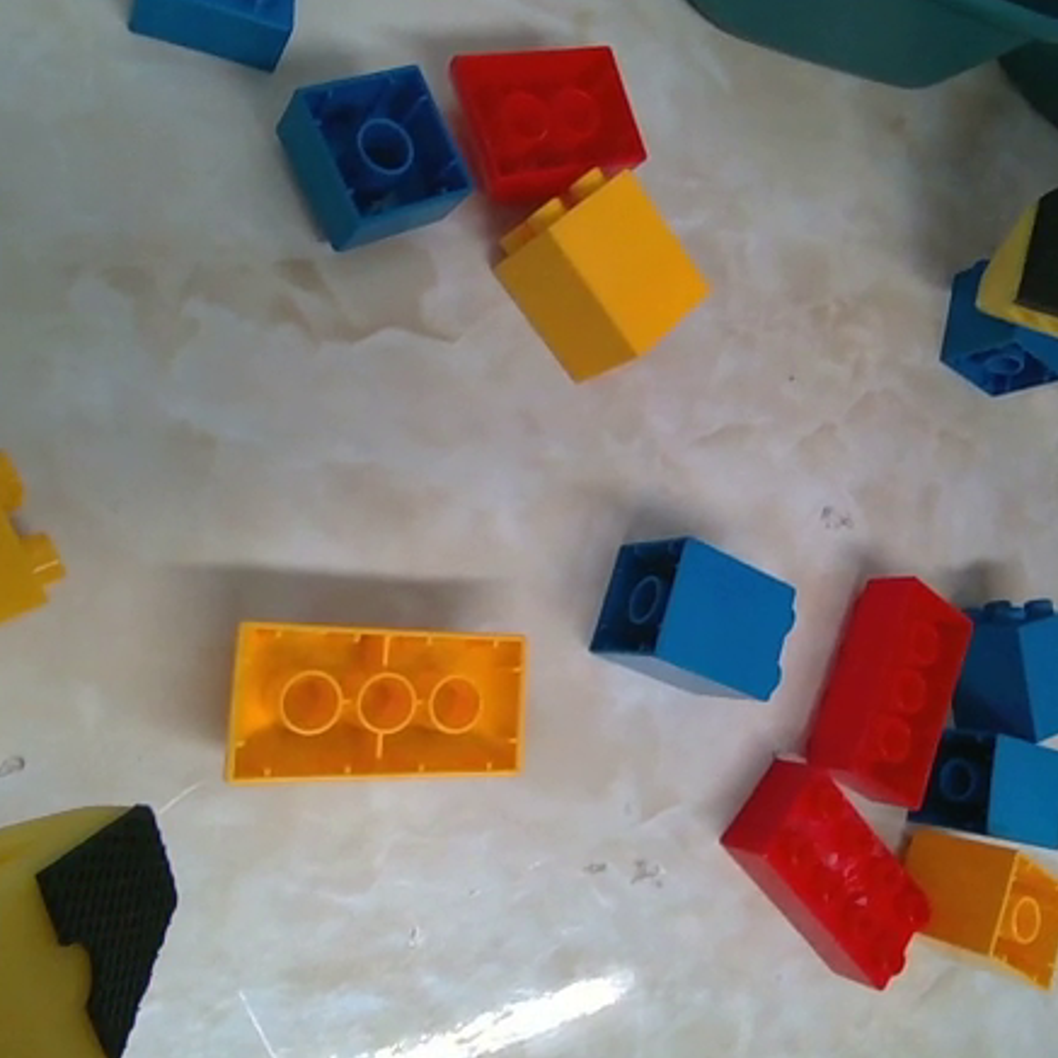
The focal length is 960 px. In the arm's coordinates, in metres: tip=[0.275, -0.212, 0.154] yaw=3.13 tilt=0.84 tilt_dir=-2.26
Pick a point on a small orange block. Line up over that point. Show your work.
Small orange block: pixel (332, 700)
Going straight down, the gripper lands at: (290, 762)
Gap right in the image ≈ 0.008 m
Gap up in the image ≈ 0.012 m
Image right, in the arm's axes = (cos(yaw), sin(yaw)) = (cos(3.13), sin(3.13)) = (-1.000, 0.012)
Image up, in the arm's axes = (-sin(yaw), cos(yaw)) = (-0.012, -1.000)
Move = gap right · image right + gap up · image up = 0.008 · (-1.000, 0.012) + 0.012 · (-0.012, -1.000) = (-0.008, -0.012) m
Goal = tip + move = (0.275, -0.212) + (-0.008, -0.012) = (0.267, -0.224) m
Distance to move = √((-0.008)² + (-0.012)²) = 0.014 m
Lined up before moving (within 0.02 m)? 0.014 < 0.02, so yes
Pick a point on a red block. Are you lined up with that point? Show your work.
Red block: pixel (800, 838)
Going straight down, the gripper lands at: (290, 762)
Gap right in the image ≈ 0.139 m
Gap up in the image ≈ -0.026 m
Image right, in the arm's axes = (cos(yaw), sin(yaw)) = (cos(3.13), sin(3.13)) = (-1.000, 0.012)
Image up, in the arm's axes = (-sin(yaw), cos(yaw)) = (-0.012, -1.000)
Move = gap right · image right + gap up · image up = 0.139 · (-1.000, 0.012) + (-0.026) · (-0.012, -1.000) = (-0.139, 0.028) m
Goal = tip + move = (0.275, -0.212) + (-0.139, 0.028) = (0.136, -0.184) m
Distance to move = √((-0.139)² + 0.028²) = 0.142 m
Lined up (within 0.02 m)? 0.142 ≥ 0.02, so no
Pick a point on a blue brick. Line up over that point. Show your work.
Blue brick: pixel (693, 616)
Going straight down, the gripper lands at: (290, 762)
Gap right in the image ≈ 0.092 m
Gap up in the image ≈ 0.032 m
Image right, in the arm's axes = (cos(yaw), sin(yaw)) = (cos(3.13), sin(3.13)) = (-1.000, 0.012)
Image up, in the arm's axes = (-sin(yaw), cos(yaw)) = (-0.012, -1.000)
Move = gap right · image right + gap up · image up = 0.092 · (-1.000, 0.012) + 0.032 · (-0.012, -1.000) = (-0.092, -0.031) m
Goal = tip + move = (0.275, -0.212) + (-0.092, -0.031) = (0.183, -0.243) m
Distance to move = √((-0.092)² + (-0.031)²) = 0.097 m
Lined up before moving (within 0.02 m)? 0.097 ≥ 0.02, so no
